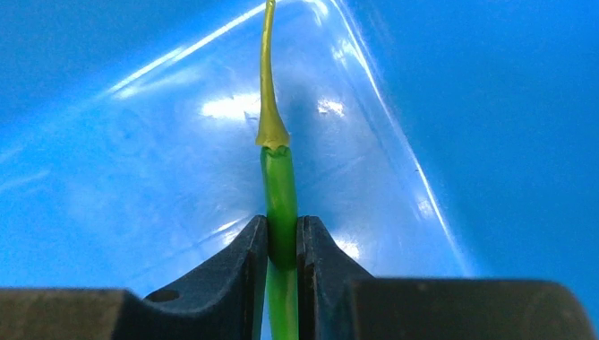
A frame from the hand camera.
Operator: Estimate the extra distance from the camera to point (474, 222) compared with the green stick at (279, 183).
Robot: 50 mm.
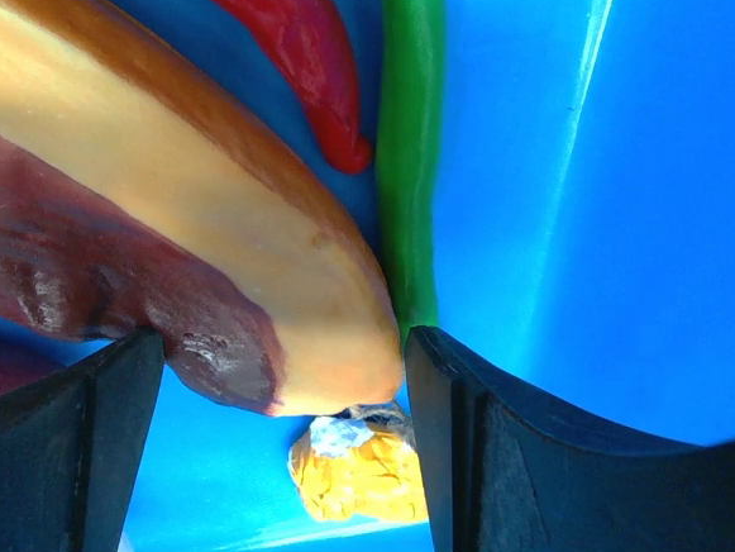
Operator: Estimate the extra distance from the camera to the tray at (218, 474) compared with the green stick at (410, 125).
Robot: 100 mm.
